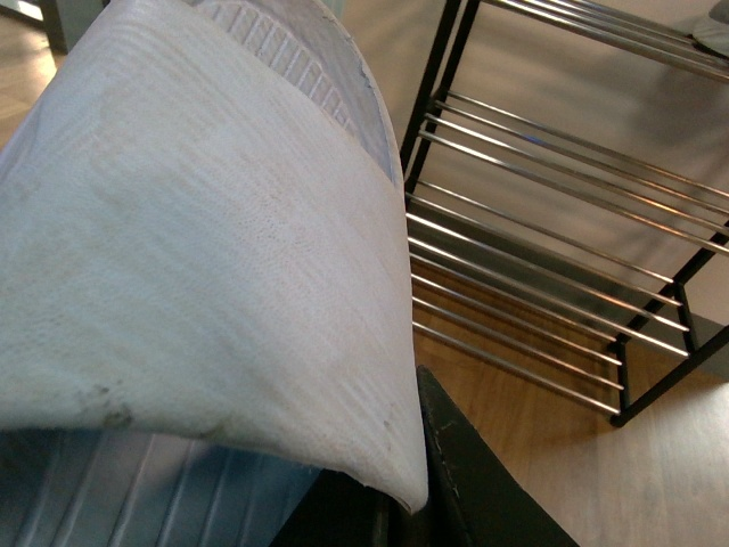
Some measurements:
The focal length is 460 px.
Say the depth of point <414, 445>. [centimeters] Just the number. 7.0
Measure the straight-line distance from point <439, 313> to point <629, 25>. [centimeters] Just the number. 47.7
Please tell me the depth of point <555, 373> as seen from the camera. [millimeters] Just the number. 752
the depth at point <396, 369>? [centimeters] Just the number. 7.3
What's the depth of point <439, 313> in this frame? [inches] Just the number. 30.9
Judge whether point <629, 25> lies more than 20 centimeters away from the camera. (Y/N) Y
